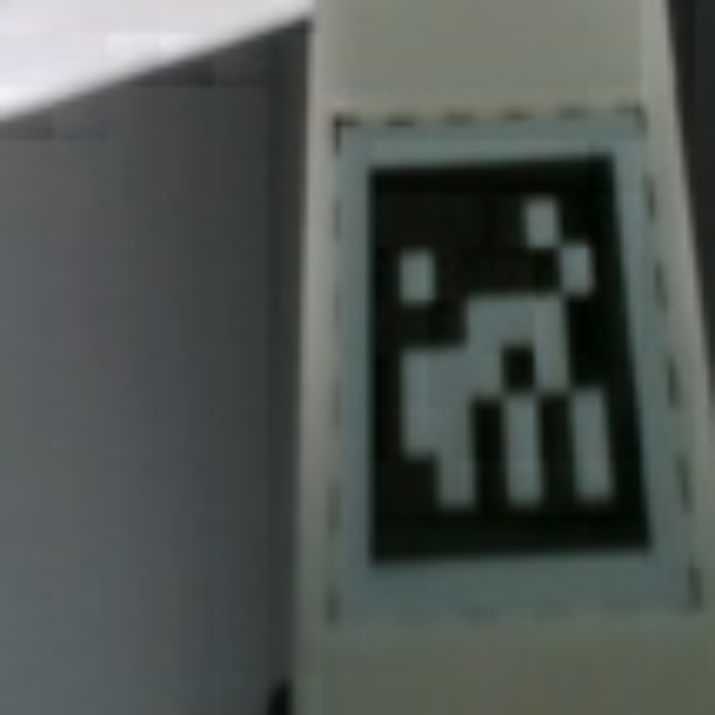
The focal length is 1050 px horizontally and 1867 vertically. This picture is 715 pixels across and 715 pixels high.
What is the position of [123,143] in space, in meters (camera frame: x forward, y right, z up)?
(0.296, -0.064, 0.033)

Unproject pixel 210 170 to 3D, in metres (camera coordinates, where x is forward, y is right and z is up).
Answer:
(0.301, -0.041, 0.030)

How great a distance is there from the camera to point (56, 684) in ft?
1.458

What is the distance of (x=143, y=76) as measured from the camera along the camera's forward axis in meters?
0.284

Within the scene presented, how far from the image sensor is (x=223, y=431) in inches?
14.19

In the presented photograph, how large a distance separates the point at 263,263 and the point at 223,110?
38mm

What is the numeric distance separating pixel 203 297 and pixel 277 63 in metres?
0.062

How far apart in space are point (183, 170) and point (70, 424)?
8.5 centimetres

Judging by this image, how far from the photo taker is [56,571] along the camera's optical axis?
15.82 inches

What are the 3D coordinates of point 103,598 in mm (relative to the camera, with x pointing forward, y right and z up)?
(412, -95, -51)

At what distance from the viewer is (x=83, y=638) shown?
426 mm

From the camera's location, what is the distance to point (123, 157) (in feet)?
0.980

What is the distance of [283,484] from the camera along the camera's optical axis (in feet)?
1.236

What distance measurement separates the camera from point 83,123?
0.960ft

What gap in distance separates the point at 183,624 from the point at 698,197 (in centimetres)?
22.2

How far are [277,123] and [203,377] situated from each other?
0.073 metres

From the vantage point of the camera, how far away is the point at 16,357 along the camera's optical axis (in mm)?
342
